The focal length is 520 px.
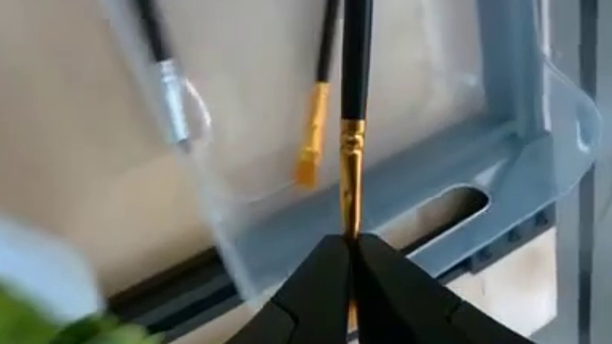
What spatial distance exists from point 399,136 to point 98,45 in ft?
0.447

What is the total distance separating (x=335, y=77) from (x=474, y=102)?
0.080m

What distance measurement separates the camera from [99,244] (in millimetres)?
204

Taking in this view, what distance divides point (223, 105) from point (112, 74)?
0.042m

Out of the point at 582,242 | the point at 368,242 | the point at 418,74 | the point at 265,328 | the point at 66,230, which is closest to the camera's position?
the point at 265,328

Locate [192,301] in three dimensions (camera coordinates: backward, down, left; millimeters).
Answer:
(-209, 52, 46)

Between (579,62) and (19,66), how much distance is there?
5.589ft

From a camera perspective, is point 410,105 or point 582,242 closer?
point 410,105

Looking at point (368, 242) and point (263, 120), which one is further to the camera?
point (263, 120)

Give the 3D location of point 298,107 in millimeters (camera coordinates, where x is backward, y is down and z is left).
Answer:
(-217, -27, 3)

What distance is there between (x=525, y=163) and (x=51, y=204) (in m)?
0.215

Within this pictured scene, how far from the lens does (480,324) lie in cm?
6.6

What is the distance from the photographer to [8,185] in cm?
18.3

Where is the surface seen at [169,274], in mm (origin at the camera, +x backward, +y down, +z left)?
(-220, 44, 58)

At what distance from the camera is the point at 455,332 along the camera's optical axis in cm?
6.5

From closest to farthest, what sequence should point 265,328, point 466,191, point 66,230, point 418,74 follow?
1. point 265,328
2. point 66,230
3. point 418,74
4. point 466,191

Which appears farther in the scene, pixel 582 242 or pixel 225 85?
pixel 582 242

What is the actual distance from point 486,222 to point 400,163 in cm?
5.3

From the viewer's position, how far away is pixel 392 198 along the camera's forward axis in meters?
0.235

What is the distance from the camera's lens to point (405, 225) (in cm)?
25.6

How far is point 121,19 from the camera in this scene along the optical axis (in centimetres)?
18.0

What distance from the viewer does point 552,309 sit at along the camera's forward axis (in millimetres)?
354

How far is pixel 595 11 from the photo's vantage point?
152.5 cm
